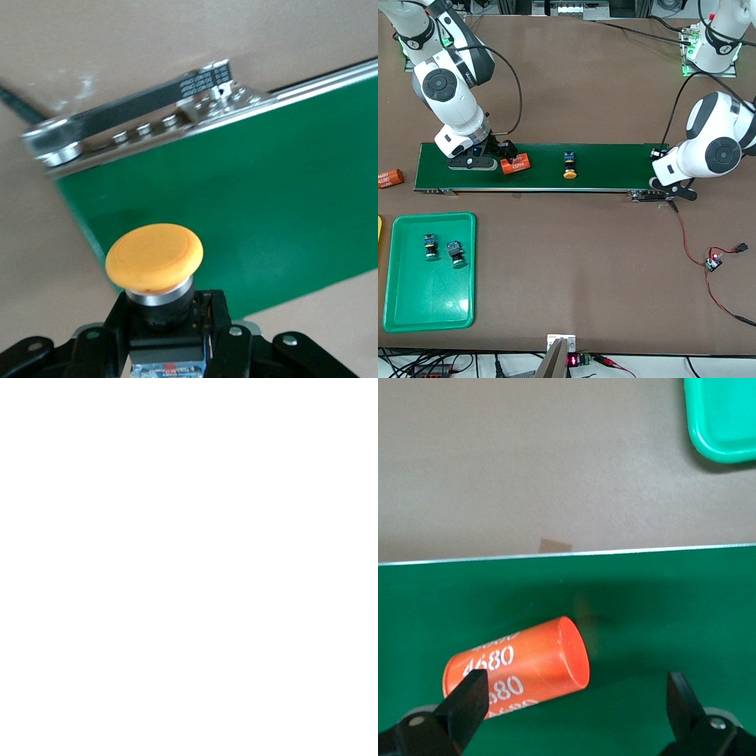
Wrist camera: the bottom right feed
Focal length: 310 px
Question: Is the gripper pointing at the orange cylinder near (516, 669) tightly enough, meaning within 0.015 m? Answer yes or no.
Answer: no

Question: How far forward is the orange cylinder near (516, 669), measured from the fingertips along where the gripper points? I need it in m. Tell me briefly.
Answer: It's 0.006 m.

